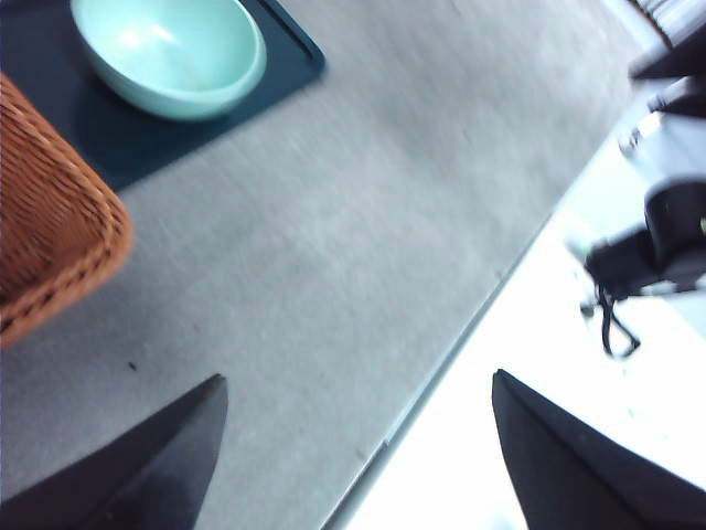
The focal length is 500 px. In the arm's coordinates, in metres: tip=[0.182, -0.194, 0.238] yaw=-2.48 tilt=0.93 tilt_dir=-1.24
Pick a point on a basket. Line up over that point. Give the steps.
Basket: pixel (64, 225)
Going straight down, the gripper lands at: (219, 482)
Error right in the picture: about -0.110 m
Error up in the picture: about 0.125 m
Picture right, in the arm's axes = (cos(yaw), sin(yaw)) = (cos(-2.48), sin(-2.48)) = (-0.789, -0.614)
Picture up, in the arm's axes = (-sin(yaw), cos(yaw)) = (0.614, -0.789)
Move = error right * picture right + error up * picture up = -0.110 * (-0.789, -0.614) + 0.125 * (0.614, -0.789) = (0.164, -0.031) m
New position = tip + move = (0.182, -0.194) + (0.164, -0.031) = (0.346, -0.225) m
Length of the move = sqrt(0.164^2 + (-0.031)^2) = 0.167 m
Lined up to begin with (within 0.02 m)? 0.167 >= 0.02, so no
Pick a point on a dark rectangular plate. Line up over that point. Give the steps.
Dark rectangular plate: pixel (126, 144)
Going straight down, the gripper lands at: (219, 482)
Error right in the picture: about -0.095 m
Error up in the picture: about 0.213 m
Picture right, in the arm's axes = (cos(yaw), sin(yaw)) = (cos(-2.48), sin(-2.48)) = (-0.789, -0.614)
Picture up, in the arm's axes = (-sin(yaw), cos(yaw)) = (0.614, -0.789)
Move = error right * picture right + error up * picture up = -0.095 * (-0.789, -0.614) + 0.213 * (0.614, -0.789) = (0.206, -0.110) m
New position = tip + move = (0.182, -0.194) + (0.206, -0.110) = (0.388, -0.304) m
Length of the move = sqrt(0.206^2 + (-0.110)^2) = 0.234 m
Lined up to begin with (within 0.02 m)? 0.234 >= 0.02, so no
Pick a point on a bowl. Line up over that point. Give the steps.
Bowl: pixel (182, 60)
Going straight down, the gripper lands at: (219, 482)
Error right in the picture: about -0.072 m
Error up in the picture: about 0.303 m
Picture right, in the arm's axes = (cos(yaw), sin(yaw)) = (cos(-2.48), sin(-2.48)) = (-0.789, -0.614)
Picture up, in the arm's axes = (-sin(yaw), cos(yaw)) = (0.614, -0.789)
Move = error right * picture right + error up * picture up = -0.072 * (-0.789, -0.614) + 0.303 * (0.614, -0.789) = (0.243, -0.195) m
New position = tip + move = (0.182, -0.194) + (0.243, -0.195) = (0.425, -0.389) m
Length of the move = sqrt(0.243^2 + (-0.195)^2) = 0.312 m
Lined up to begin with (within 0.02 m)? 0.312 >= 0.02, so no
